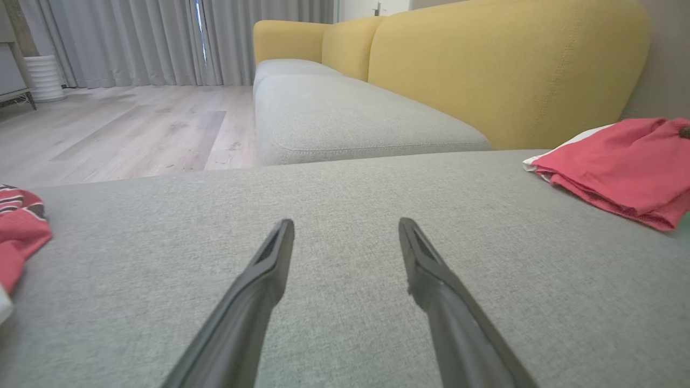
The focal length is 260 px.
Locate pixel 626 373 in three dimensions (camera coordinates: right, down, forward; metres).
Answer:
(0.148, 0.088, 0.127)

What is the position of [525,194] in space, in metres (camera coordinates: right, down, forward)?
(0.194, -0.012, 0.279)

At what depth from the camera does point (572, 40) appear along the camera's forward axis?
52.3cm

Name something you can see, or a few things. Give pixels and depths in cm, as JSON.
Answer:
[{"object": "yellow backrest", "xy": [485, 69], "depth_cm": 70.9}, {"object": "pale wood floor", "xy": [124, 124], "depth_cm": 165.4}]

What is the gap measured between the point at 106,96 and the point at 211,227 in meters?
3.174

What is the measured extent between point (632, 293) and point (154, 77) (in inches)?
152.80

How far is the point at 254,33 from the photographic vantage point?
2.328 meters

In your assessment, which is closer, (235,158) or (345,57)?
(235,158)

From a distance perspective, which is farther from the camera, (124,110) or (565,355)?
(124,110)

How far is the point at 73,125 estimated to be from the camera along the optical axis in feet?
5.271

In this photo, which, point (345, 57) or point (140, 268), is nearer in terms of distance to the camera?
point (140, 268)

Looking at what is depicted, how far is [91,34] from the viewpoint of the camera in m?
2.528

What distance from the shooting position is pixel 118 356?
120mm

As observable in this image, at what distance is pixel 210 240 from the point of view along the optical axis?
0.192 metres

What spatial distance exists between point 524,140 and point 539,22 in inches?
10.24

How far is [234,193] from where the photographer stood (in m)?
0.259

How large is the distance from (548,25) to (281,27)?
7.674 ft

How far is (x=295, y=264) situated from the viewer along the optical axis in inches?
6.92
